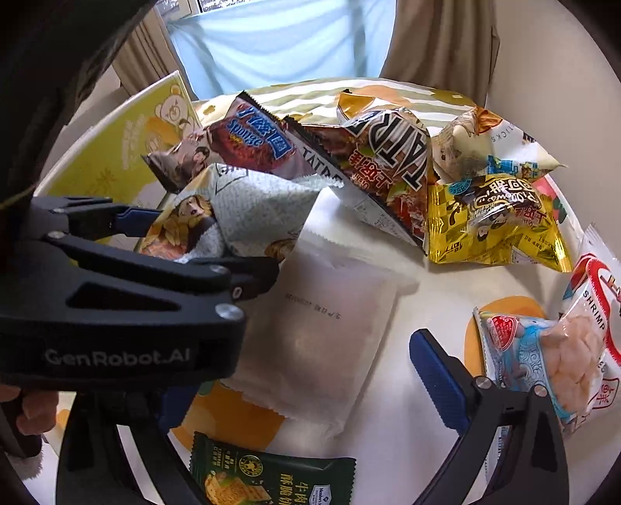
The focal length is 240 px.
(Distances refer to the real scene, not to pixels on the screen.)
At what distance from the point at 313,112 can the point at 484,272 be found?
0.790 m

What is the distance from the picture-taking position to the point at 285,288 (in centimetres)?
12.0

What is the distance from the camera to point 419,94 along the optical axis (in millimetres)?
733

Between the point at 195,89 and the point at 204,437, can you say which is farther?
the point at 195,89

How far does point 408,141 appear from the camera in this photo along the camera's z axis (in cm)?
12.5

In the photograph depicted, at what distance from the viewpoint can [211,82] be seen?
3.596ft

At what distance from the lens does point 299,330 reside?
0.113 metres

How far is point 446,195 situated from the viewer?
0.555 ft

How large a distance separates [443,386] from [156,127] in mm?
329

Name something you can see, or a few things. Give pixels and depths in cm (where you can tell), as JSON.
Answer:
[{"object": "fruit-print sheet", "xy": [411, 427], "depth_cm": 10.0}, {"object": "white pouch", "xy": [322, 334]}]

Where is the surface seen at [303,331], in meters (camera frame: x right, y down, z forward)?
(-0.003, 0.032, 0.112)

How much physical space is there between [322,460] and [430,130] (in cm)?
79.2

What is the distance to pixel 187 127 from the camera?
25.1 centimetres

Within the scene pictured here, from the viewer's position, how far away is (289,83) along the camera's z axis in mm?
912

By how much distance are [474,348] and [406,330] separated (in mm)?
49

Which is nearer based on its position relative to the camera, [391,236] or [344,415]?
[344,415]

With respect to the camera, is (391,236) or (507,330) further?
(391,236)

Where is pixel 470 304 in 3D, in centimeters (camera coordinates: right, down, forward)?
(10.7, 2.7, 13.2)
